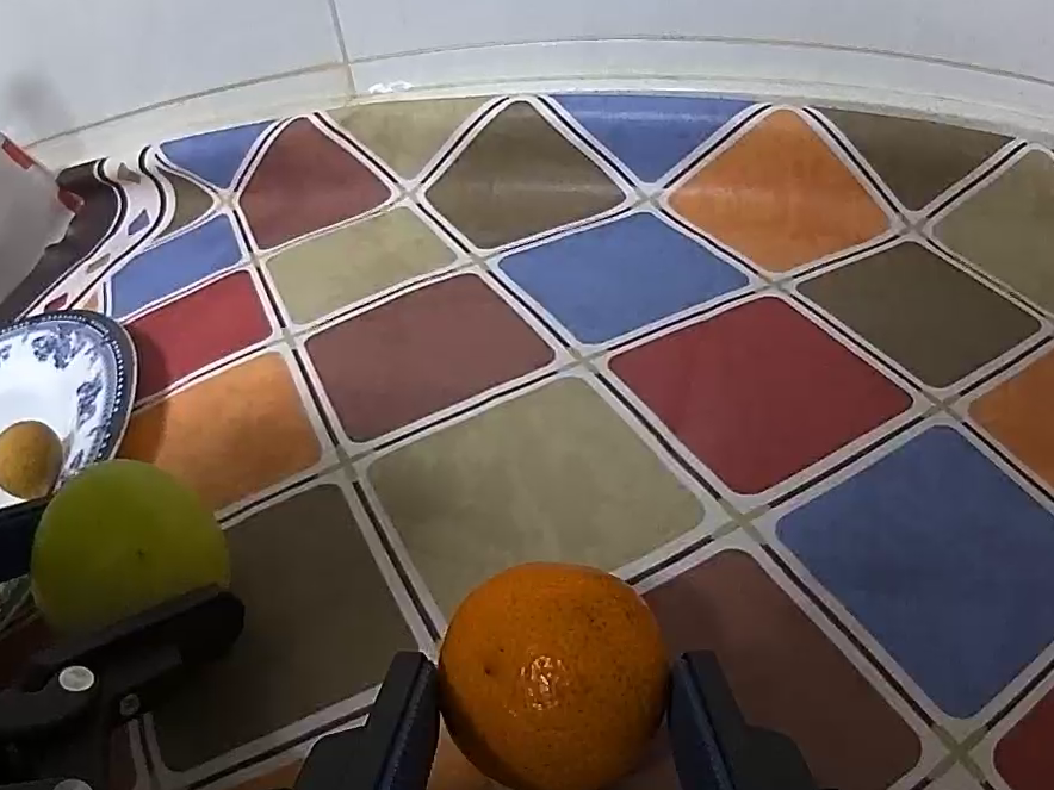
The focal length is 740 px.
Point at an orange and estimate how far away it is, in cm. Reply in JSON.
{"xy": [552, 665], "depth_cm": 10.9}
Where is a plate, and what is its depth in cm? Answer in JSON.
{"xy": [62, 369], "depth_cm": 25.0}
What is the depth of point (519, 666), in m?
0.110
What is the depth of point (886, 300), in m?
0.230
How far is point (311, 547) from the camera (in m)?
0.184
